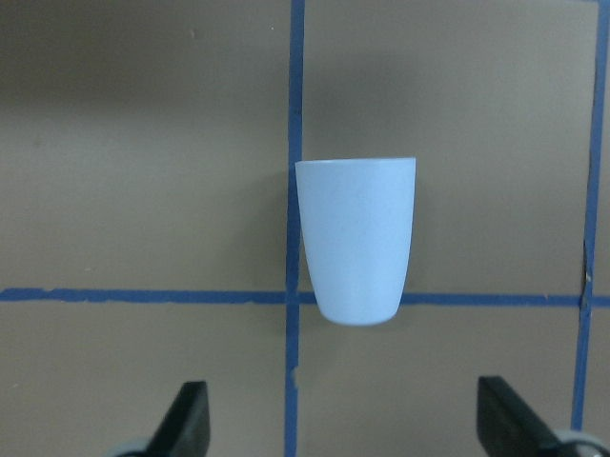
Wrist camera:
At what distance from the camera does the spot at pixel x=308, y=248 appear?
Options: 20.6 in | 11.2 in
11.2 in
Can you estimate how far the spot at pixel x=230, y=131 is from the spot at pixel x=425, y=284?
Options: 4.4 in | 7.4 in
7.4 in
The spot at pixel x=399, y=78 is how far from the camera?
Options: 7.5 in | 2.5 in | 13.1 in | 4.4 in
13.1 in
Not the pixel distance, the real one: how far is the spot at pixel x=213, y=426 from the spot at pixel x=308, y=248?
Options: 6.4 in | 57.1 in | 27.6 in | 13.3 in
6.4 in
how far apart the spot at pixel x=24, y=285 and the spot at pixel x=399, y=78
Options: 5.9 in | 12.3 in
12.3 in
